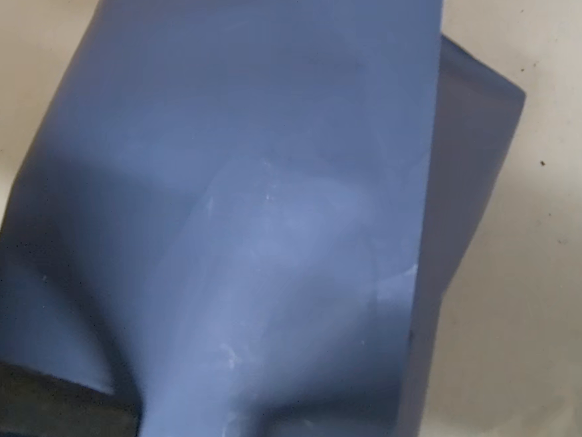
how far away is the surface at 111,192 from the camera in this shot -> Looks like 12.4 centimetres.
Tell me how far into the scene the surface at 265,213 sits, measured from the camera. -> Around 10.5 centimetres.
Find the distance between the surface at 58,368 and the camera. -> I'd say 12.1 centimetres.
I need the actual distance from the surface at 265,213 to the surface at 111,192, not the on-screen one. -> Best guess: 4.8 centimetres.
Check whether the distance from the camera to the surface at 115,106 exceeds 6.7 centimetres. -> yes
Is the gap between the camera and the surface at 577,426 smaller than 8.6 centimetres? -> no
